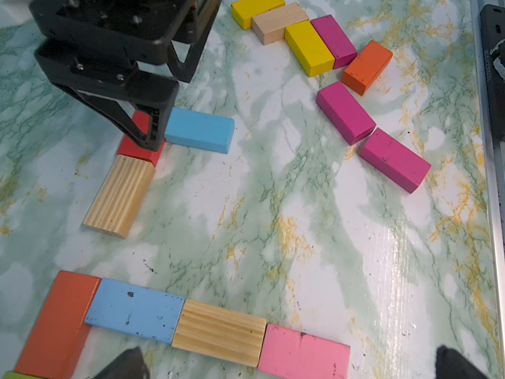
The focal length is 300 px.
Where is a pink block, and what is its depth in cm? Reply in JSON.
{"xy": [301, 358], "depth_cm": 20.6}
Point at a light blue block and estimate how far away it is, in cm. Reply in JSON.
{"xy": [138, 310], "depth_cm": 20.8}
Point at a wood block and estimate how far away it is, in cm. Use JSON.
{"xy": [222, 333], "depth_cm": 20.8}
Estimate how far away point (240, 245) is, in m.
0.248
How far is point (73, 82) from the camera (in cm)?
16.3
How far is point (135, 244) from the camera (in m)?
0.241
